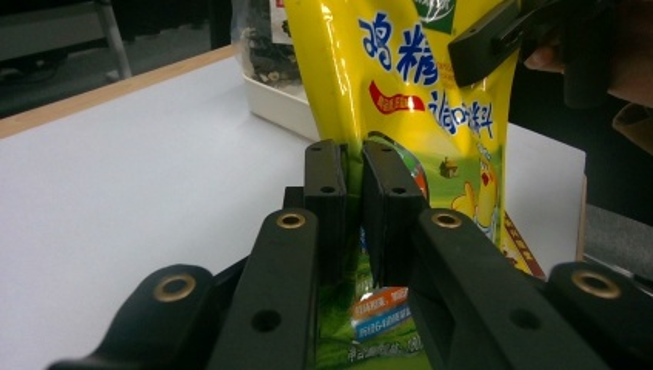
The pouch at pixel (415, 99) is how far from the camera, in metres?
Maybe 0.150 metres.

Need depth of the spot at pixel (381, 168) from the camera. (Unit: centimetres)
Roughly 9.5 centimetres from the viewpoint.

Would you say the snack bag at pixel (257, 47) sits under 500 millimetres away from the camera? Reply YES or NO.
YES

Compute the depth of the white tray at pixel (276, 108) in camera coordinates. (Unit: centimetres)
37.2 centimetres or so.

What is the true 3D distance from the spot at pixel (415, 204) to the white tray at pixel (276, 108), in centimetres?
roughly 31.4 centimetres

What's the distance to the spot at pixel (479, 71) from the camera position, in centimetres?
The depth is 15.8 centimetres.

